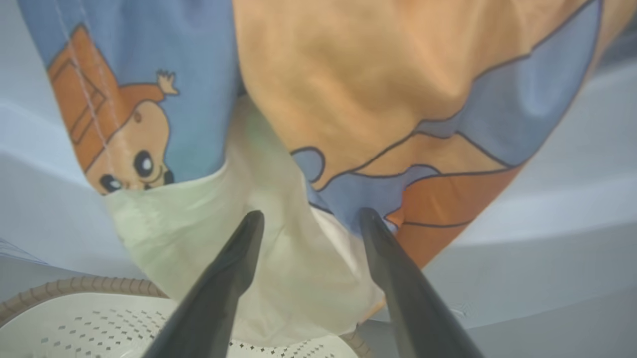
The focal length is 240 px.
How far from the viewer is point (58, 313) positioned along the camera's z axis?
0.161 metres

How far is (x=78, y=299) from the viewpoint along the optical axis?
162 millimetres

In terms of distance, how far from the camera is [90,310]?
0.173 metres

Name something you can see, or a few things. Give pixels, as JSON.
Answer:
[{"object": "clothes", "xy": [348, 99]}]
